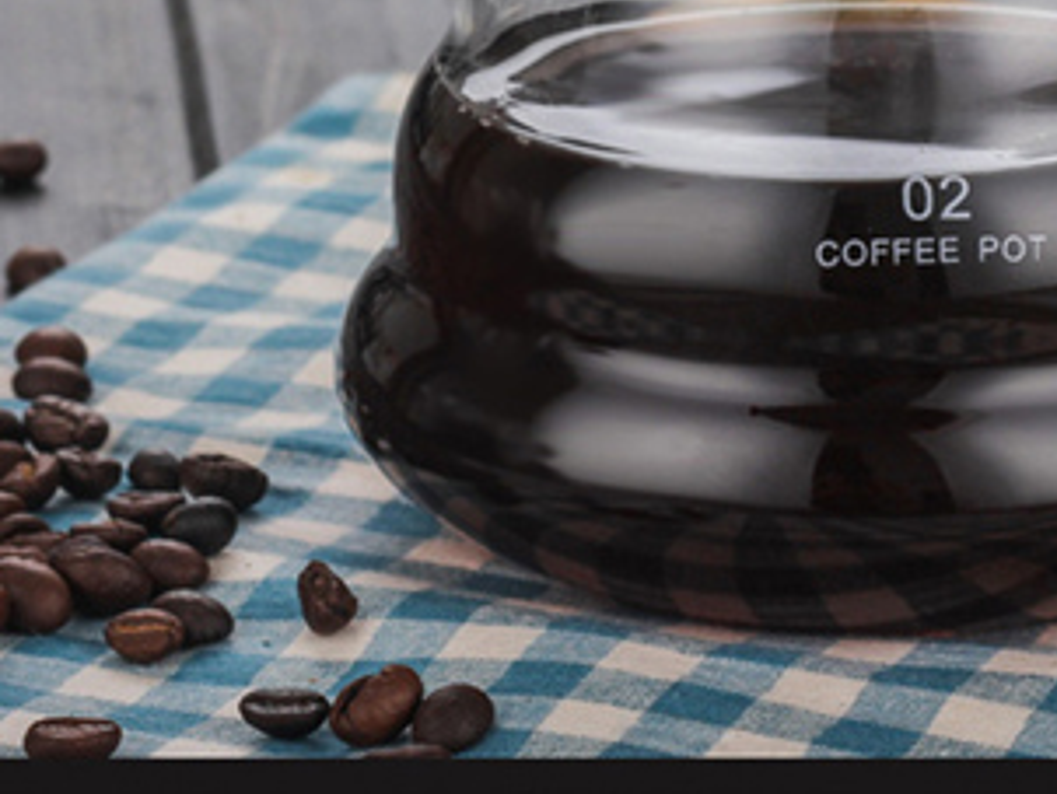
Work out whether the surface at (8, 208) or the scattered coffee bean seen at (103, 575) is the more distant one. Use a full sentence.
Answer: Given the surface at (8, 208) and the scattered coffee bean seen at (103, 575), the farther one from the lens is the surface at (8, 208).
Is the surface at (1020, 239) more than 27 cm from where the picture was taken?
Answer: Yes
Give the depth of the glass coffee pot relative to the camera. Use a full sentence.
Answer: Relative to the camera, the glass coffee pot sits at a depth of 51.1 cm.
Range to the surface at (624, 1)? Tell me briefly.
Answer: The surface at (624, 1) is at a depth of 52.4 cm.
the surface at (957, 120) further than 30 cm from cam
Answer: Yes
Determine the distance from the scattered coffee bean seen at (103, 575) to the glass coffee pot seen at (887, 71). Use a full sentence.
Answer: Measured point to point, the scattered coffee bean seen at (103, 575) and the glass coffee pot seen at (887, 71) are 9.8 cm apart.
